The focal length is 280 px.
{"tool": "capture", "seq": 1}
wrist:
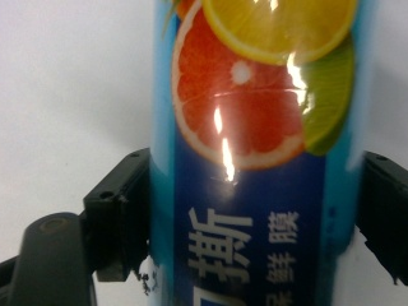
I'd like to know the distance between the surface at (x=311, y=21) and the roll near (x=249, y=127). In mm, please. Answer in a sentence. The actual distance between the surface at (x=311, y=21) and the roll near (x=249, y=127) is close to 23 mm.
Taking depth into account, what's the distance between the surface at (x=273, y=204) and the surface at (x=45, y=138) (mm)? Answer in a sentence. The direct distance between the surface at (x=273, y=204) and the surface at (x=45, y=138) works out to 108 mm.
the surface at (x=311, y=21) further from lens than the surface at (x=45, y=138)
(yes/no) no
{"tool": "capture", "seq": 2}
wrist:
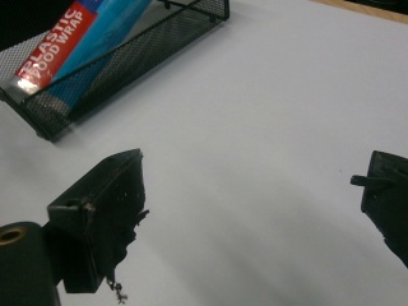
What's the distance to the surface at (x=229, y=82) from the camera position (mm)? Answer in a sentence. The camera is separated from the surface at (x=229, y=82) by 335 mm.
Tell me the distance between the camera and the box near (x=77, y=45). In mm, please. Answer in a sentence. In this image, the depth of the box near (x=77, y=45) is roughly 289 mm.
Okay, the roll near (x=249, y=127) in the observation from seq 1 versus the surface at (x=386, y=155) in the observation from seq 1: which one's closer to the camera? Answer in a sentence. Between the roll near (x=249, y=127) in the observation from seq 1 and the surface at (x=386, y=155) in the observation from seq 1, the one more in the foreground is the roll near (x=249, y=127) in the observation from seq 1.
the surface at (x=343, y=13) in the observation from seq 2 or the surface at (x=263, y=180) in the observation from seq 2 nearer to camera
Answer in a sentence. Of the surface at (x=263, y=180) in the observation from seq 2 and the surface at (x=343, y=13) in the observation from seq 2, the one nearer the lens is the surface at (x=263, y=180) in the observation from seq 2.
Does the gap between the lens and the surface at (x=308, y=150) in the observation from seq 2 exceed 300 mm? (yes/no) no
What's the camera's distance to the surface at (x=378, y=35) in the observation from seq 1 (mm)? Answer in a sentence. The surface at (x=378, y=35) in the observation from seq 1 is at a depth of 103 mm.
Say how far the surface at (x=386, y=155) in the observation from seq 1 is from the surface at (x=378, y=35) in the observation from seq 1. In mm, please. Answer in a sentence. The surface at (x=386, y=155) in the observation from seq 1 and the surface at (x=378, y=35) in the observation from seq 1 are 48 mm apart.
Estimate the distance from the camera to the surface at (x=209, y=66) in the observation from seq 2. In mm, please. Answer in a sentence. The surface at (x=209, y=66) in the observation from seq 2 lies at roughly 361 mm from the camera.
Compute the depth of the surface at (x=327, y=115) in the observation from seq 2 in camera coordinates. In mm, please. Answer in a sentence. The depth of the surface at (x=327, y=115) in the observation from seq 2 is 277 mm.
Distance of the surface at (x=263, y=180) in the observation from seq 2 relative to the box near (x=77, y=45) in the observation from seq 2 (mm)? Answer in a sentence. Between the box near (x=77, y=45) in the observation from seq 2 and the surface at (x=263, y=180) in the observation from seq 2, the distance is 229 mm.
